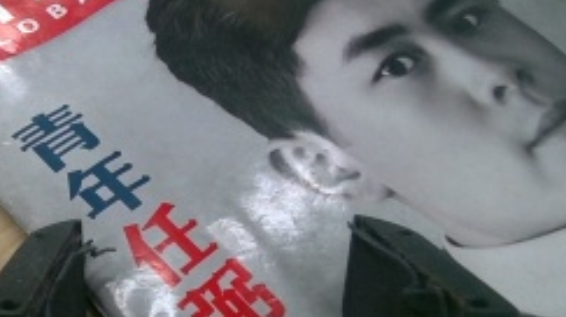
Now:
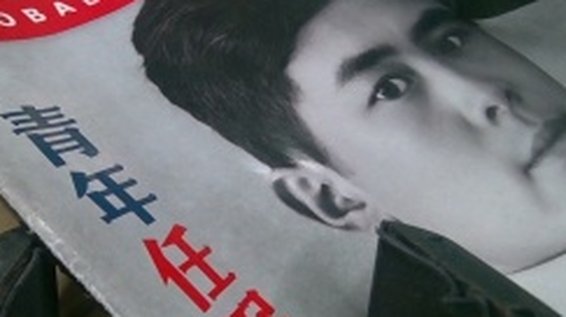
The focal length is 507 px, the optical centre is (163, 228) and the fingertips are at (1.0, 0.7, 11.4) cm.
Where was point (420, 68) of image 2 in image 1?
[430, 47]
